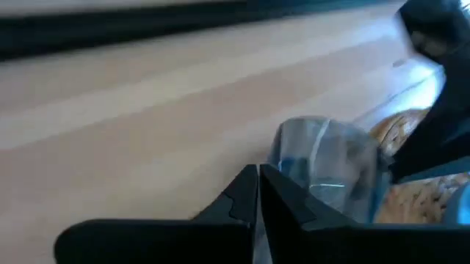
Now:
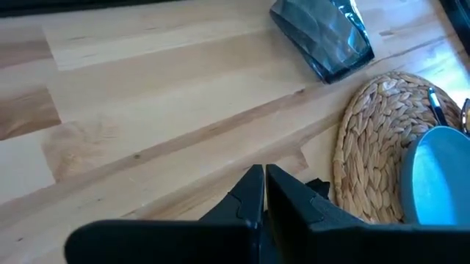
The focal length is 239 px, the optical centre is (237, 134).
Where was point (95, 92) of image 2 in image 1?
[27, 181]
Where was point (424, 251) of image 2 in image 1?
on the gripper
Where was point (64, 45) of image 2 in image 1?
out of view
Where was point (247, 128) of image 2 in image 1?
hidden
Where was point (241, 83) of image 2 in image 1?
[238, 141]
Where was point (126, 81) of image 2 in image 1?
[76, 158]
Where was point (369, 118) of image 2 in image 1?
hidden
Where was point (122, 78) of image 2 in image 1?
[70, 154]
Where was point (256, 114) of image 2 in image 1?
hidden
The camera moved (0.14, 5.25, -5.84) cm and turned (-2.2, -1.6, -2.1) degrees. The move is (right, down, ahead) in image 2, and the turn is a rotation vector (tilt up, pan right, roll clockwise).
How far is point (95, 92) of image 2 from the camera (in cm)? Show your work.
In image 1: (27, 181)
Lens distortion: small
With the camera's turn undone = (27, 181) rotated by (2.2, 1.6, 2.1) degrees = (38, 163)
Disparity in y = 163 - 92 = 71 px
Pixels from centre = 163 - 134 = 29 px
Depth = (focal length · move down - pixels from centre · move ahead) / disparity = (239 · 5.25 - 29 · (-5.84)) / 71 = (1254.75 - (-169.36)) / 71 = 1424.11 / 71 = 20.1 cm
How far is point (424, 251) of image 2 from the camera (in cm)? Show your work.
In image 1: it moves with the camera, so can't triangulate
Depth ≈ 3.5 cm
